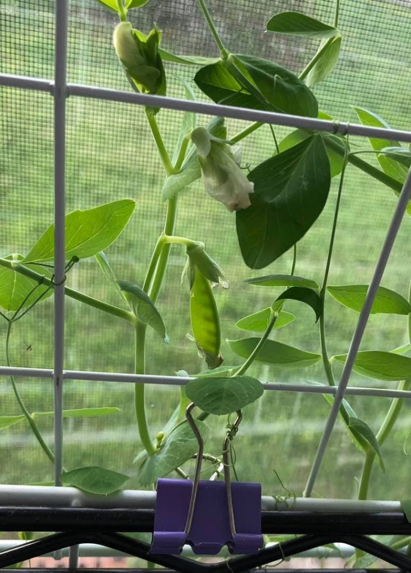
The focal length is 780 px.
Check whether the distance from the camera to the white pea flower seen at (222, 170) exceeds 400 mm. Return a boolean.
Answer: False
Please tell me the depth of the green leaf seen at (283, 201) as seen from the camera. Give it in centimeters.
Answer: The depth is 22.4 cm.
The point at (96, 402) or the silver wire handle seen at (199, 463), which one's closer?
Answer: The silver wire handle seen at (199, 463) is closest.
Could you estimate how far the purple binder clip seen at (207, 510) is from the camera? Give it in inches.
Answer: About 9.9 in from the camera.
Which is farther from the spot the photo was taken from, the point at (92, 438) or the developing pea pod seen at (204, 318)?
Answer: It's the point at (92, 438).
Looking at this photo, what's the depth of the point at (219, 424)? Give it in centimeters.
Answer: Roughly 30.0 cm from the viewpoint.
